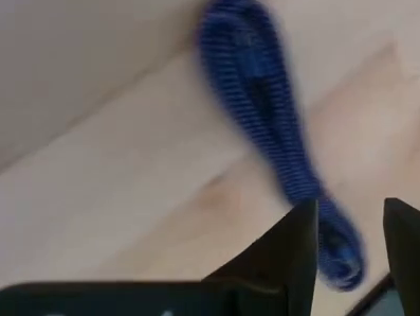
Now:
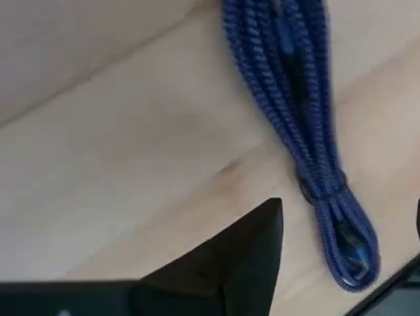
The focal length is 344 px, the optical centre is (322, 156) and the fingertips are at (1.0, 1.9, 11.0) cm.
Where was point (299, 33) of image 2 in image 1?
[264, 60]
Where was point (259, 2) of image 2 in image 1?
[227, 39]
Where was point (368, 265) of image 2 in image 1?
[357, 266]
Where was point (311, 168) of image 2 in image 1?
[287, 175]
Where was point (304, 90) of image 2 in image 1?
[276, 108]
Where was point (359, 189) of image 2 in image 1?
[340, 192]
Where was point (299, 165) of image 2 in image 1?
[279, 174]
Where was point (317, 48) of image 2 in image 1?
[280, 71]
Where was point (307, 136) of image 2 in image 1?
[281, 147]
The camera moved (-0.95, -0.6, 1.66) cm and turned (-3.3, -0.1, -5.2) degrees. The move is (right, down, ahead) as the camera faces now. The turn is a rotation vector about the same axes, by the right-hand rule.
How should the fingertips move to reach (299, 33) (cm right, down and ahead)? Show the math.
Same point in image 1: (264, 60)
Lens distortion: small
Corrected for the turn = (264, 60) rotated by (3.3, 0.1, 5.2) degrees = (274, 33)
Shift in x = 274 - 299 = -25 px
Pixels from centre = 274 - 322 = -48 px
Depth = (focal length * move right - pixels from centre * move ahead) / shift = (344 * (-0.95) - (-48) * 1.66) / (-25) = (-326.8 - (-79.68)) / (-25) = -247.12 / (-25) = 9.9 cm
Right of the camera = (x - centre x) * depth / focal length = (299 - 322) * 9.9 / 344 = -0.7 cm
Down from the camera = (y - centre y) * depth / focal length = (33 - 156) * 9.9 / 344 = -3.5 cm
Offset = (right, down, depth) - fingertips = (-0.7, -3.5, 9.9) - (1.0, 1.9, 11.0) = (-1.7, -5.4, -1.1) cm
Would the fingertips close on that exact spot? no
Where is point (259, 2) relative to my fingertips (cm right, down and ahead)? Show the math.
Same point in image 1: (227, 39)
Lens distortion: small
Corrected for the turn = (227, 39) rotated by (3.3, 0.1, 5.2) degrees = (238, 8)
Shift in x = 238 - 259 = -21 px
Pixels from centre = 238 - 322 = -84 px
Depth = (focal length * move right - pixels from centre * move ahead) / shift = (344 * (-0.95) - (-84) * 1.66) / (-21) = (-326.8 - (-139.44)) / (-21) = -187.36 / (-21) = 8.9 cm
Right of the camera = (x - centre x) * depth / focal length = (259 - 322) * 8.9 / 344 = -1.6 cm
Down from the camera = (y - centre y) * depth / focal length = (2 - 156) * 8.9 / 344 = -4.0 cm
Offset = (right, down, depth) - fingertips = (-1.6, -4.0, 8.9) - (1.0, 1.9, 11.0) = (-2.6, -5.9, -2.1) cm
Would the fingertips close on that exact spot? no
